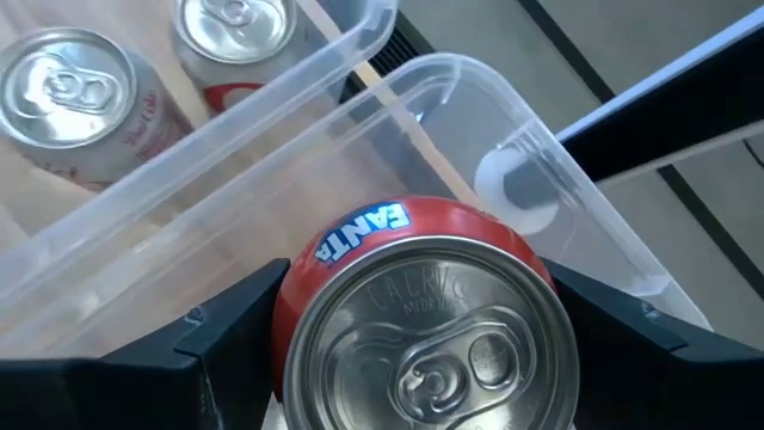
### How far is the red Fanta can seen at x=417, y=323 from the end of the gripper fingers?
33 millimetres.

